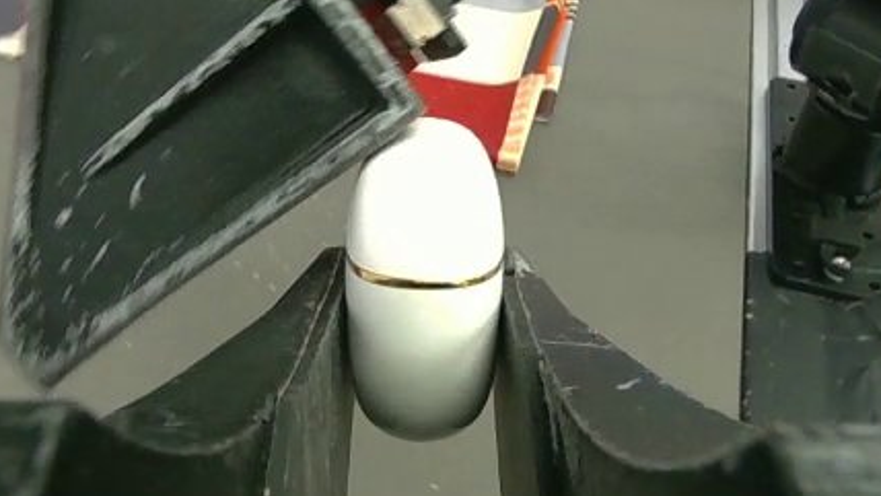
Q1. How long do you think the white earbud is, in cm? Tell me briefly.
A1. The longest measurement of the white earbud is around 4.6 centimetres.

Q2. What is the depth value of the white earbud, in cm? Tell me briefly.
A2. Seen from the camera, the white earbud lies at a depth of 10.7 centimetres.

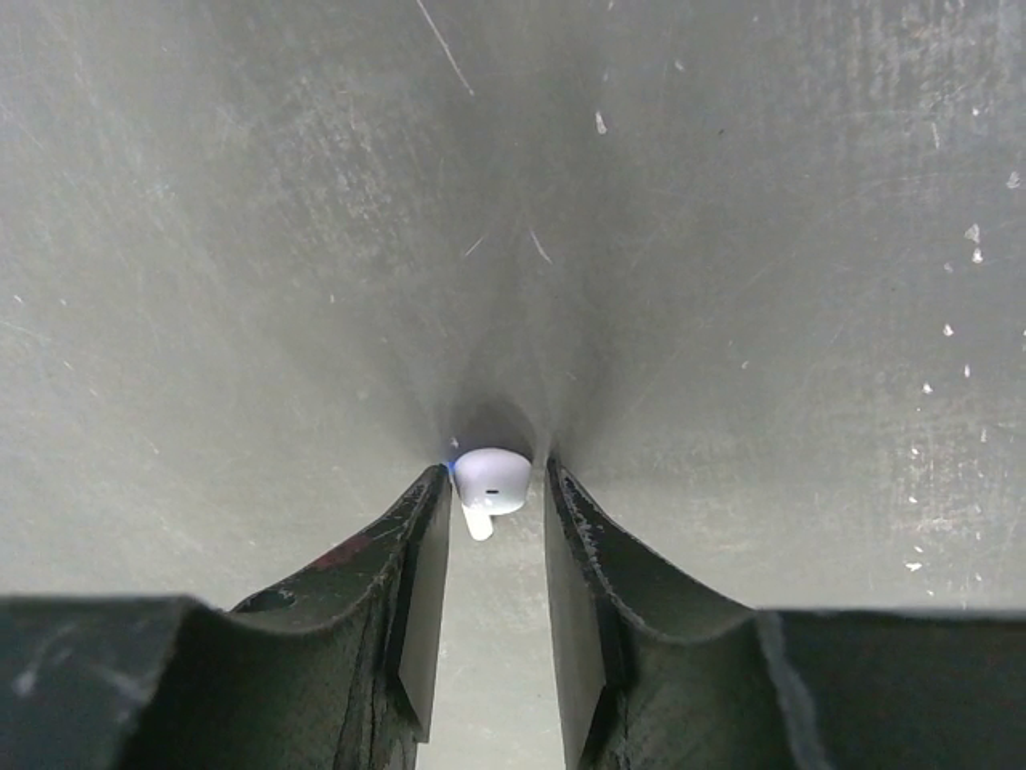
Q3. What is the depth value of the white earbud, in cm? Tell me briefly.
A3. Seen from the camera, the white earbud lies at a depth of 14.7 centimetres.

